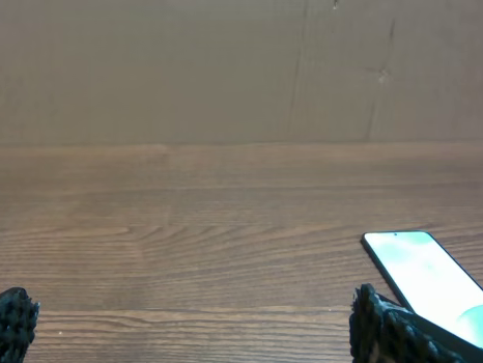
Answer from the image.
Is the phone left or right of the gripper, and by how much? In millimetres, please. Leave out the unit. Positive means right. 219
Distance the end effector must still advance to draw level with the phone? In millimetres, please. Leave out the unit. 161
